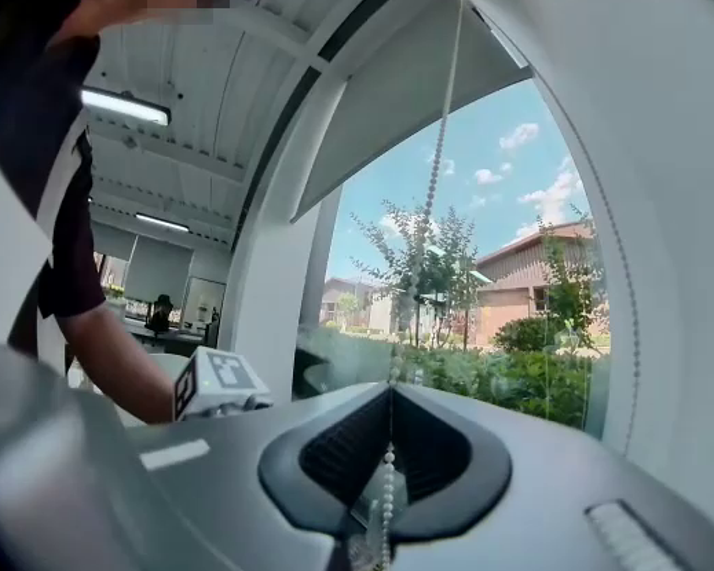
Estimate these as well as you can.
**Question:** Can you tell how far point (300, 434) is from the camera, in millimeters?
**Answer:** around 66 mm

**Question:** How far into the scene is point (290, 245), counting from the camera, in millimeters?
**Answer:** around 721 mm

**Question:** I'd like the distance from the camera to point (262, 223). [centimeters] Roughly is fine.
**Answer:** around 68 cm

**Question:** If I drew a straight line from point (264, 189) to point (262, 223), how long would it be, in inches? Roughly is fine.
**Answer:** around 78 in

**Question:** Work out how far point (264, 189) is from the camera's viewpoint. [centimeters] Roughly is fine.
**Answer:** around 226 cm

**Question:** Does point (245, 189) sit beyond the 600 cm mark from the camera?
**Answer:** no

